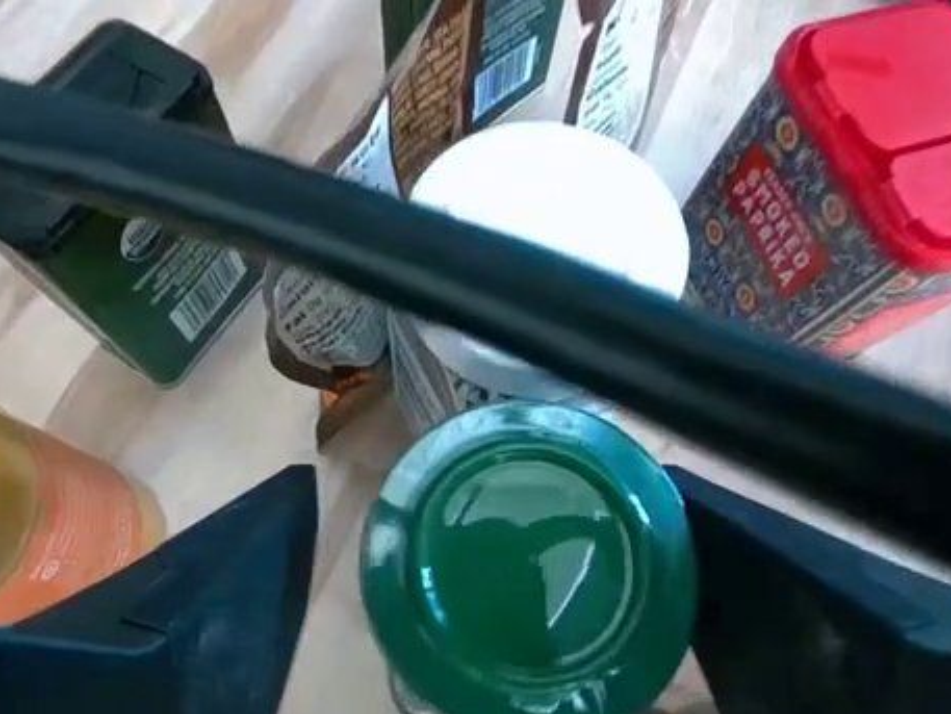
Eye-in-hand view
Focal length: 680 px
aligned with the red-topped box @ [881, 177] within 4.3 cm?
No.
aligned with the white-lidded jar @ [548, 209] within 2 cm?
No.
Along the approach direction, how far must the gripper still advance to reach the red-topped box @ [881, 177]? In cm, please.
5.1 cm.
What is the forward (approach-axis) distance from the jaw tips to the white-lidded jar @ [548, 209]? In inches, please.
0.5 in.
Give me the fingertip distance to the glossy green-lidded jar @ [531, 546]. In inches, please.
0.9 in.
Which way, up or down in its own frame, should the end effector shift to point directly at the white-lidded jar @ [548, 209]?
Up.
